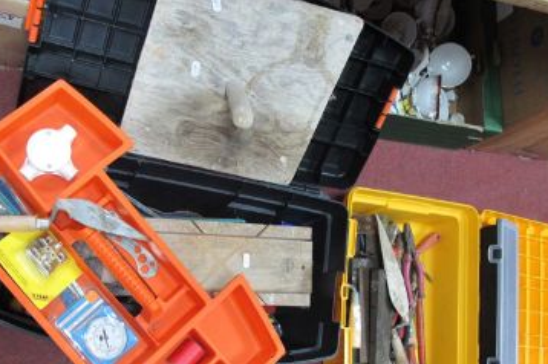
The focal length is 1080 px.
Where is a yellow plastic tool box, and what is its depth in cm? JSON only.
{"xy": [464, 302], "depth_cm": 182.9}
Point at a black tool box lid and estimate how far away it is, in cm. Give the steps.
Position in the image: (118, 35)
Edge pixels: (42, 23), (381, 115)
Apparent size = √((381 - 42)² + (115 - 23)²) = 351 px
Physical size ≈ 47.5 cm
Depth = focal length · physical size / apparent size = 1080 · 47.5 / 351 = 146.2 cm
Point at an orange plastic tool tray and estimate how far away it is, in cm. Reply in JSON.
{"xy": [173, 283], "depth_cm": 140.3}
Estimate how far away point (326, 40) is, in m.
1.49
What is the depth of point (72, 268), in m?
1.37
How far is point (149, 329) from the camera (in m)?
1.39
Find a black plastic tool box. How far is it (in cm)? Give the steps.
Position in the image: (218, 188)
Edge pixels: (43, 20), (346, 225)
Apparent size = √((346 - 43)² + (225 - 20)²) = 366 px
Physical size ≈ 53.6 cm
Depth = focal length · physical size / apparent size = 1080 · 53.6 / 366 = 158.2 cm
